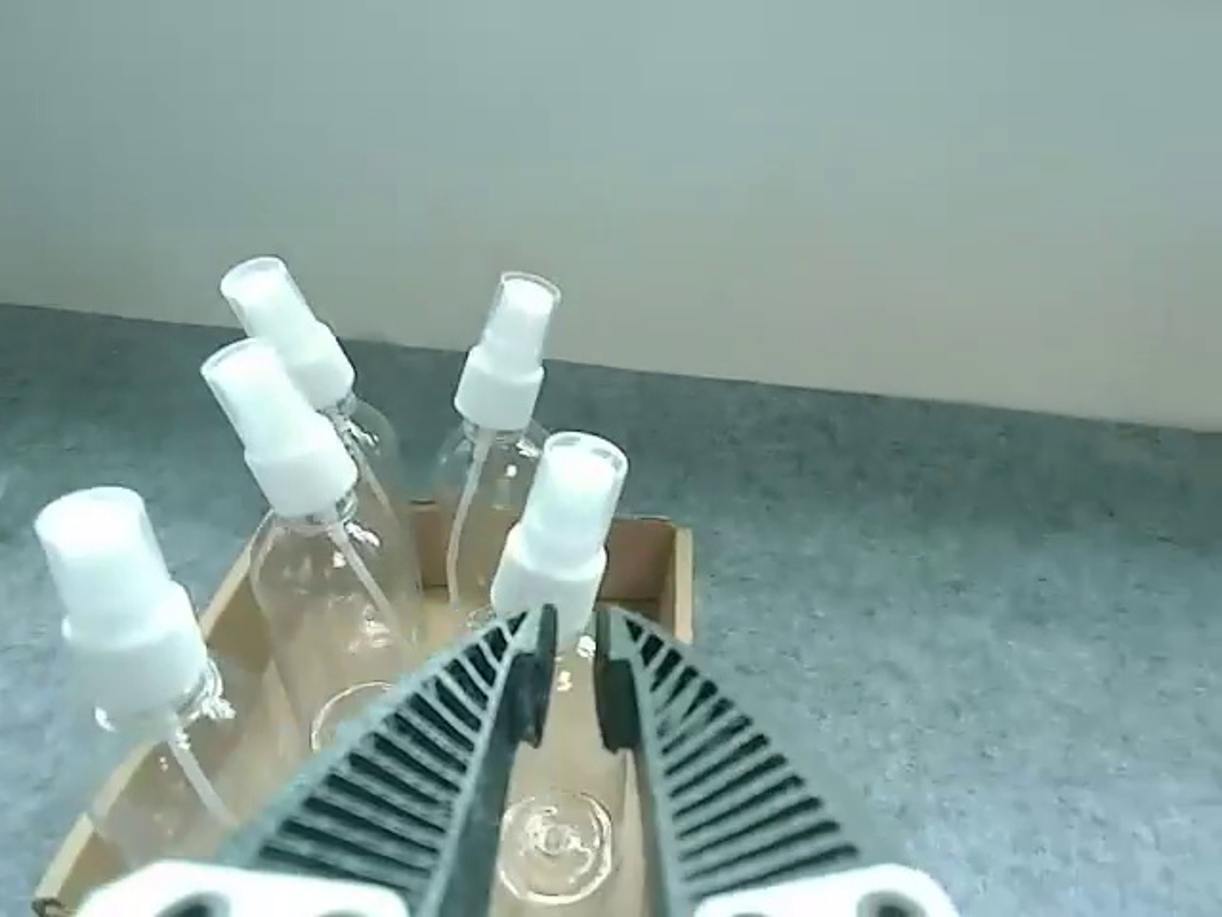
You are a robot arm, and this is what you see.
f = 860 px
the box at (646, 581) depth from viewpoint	329 mm
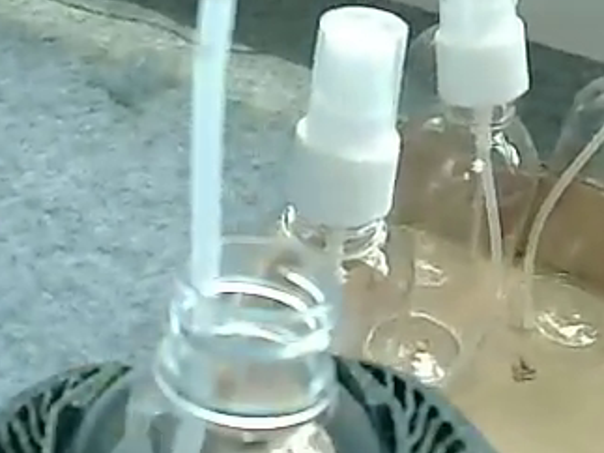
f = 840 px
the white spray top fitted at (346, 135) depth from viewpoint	168 mm
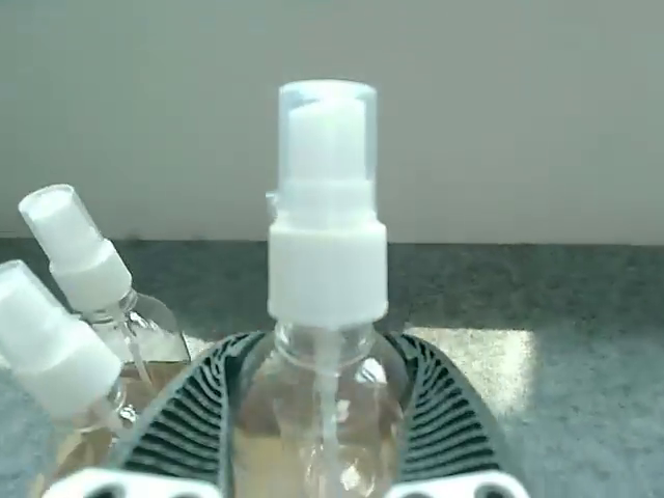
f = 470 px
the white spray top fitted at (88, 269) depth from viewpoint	160 mm
